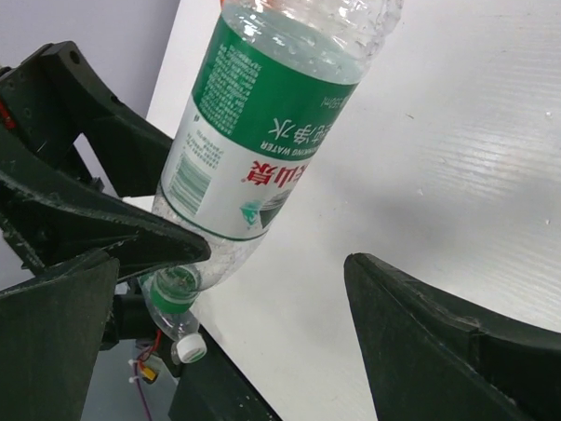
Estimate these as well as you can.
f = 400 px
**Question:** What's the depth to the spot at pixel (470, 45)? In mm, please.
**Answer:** That's 311 millimeters.

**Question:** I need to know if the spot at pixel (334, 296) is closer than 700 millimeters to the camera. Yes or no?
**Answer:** Yes

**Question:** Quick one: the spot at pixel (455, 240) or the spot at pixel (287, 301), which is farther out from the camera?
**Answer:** The spot at pixel (287, 301) is further.

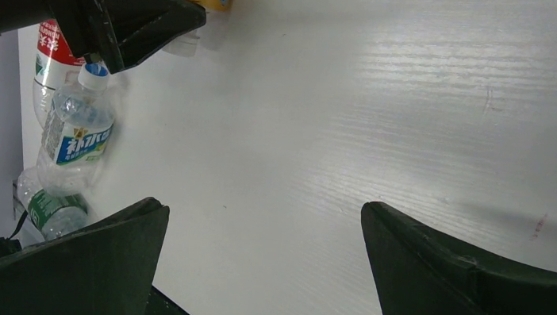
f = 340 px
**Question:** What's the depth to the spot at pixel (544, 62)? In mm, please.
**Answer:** That's 177 millimeters.

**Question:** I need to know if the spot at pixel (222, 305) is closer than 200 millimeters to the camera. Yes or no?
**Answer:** No

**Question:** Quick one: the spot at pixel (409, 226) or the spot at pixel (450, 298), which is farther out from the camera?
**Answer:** The spot at pixel (409, 226) is further.

